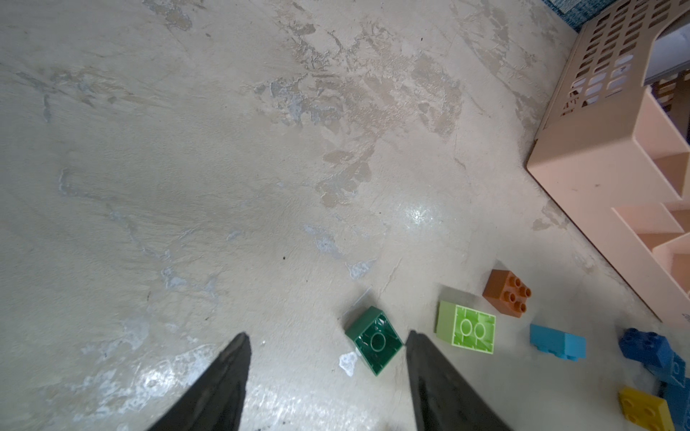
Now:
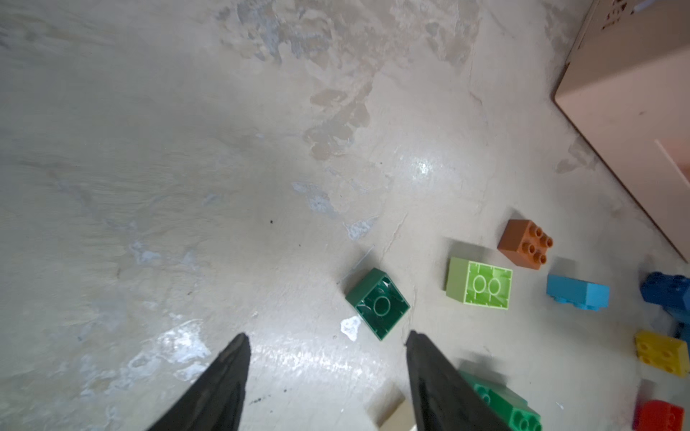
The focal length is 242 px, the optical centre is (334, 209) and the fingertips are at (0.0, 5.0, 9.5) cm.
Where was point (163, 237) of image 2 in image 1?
[190, 266]
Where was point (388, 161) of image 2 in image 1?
[386, 212]
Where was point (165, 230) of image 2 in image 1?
[193, 260]
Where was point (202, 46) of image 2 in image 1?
[241, 112]
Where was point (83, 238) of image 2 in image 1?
[124, 262]
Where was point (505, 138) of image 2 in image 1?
[486, 197]
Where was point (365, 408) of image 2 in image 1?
out of view
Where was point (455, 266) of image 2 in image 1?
[444, 309]
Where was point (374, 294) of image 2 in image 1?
[371, 330]
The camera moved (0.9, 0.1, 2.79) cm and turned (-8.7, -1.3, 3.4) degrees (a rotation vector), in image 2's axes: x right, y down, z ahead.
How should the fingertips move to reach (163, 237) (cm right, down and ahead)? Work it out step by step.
In image 1: (190, 266)
Lens distortion: small
Corrected for the turn = (190, 266) rotated by (8.7, 1.3, -3.4) degrees = (203, 236)
Shift in x = 203 - 163 = 40 px
Pixels from centre = 203 - 334 = -131 px
Depth = (focal length · move right - pixels from centre · move ahead) / shift = (242 · 0.9 - (-131) · 2.79) / 40 = (217.8 - (-365.49)) / 40 = 583.29 / 40 = 14.6 cm
Right of the camera = (x - centre x) · depth / focal length = (163 - 334) · 14.6 / 242 = -10.3 cm
Down from the camera = (y - centre y) · depth / focal length = (237 - 209) · 14.6 / 242 = 1.7 cm
Offset = (right, down, depth) - fingertips = (-10.3, 1.7, 14.6) - (0.0, 5.0, 9.5) = (-10.3, -3.3, 5.1) cm
Is that point where the fingertips would close? no
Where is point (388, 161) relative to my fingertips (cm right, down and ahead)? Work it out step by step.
In image 1: (386, 212)
Lens distortion: small, but non-square pixels can throw off triangulation
Depth ≈ 18.9 cm
Right of the camera ≈ 4.3 cm
Down from the camera ≈ -3.5 cm
Offset = (right, down, depth) - fingertips = (4.3, -3.5, 18.9) - (0.0, 5.0, 9.5) = (4.3, -8.5, 9.4) cm
Is that point where the fingertips would close? no
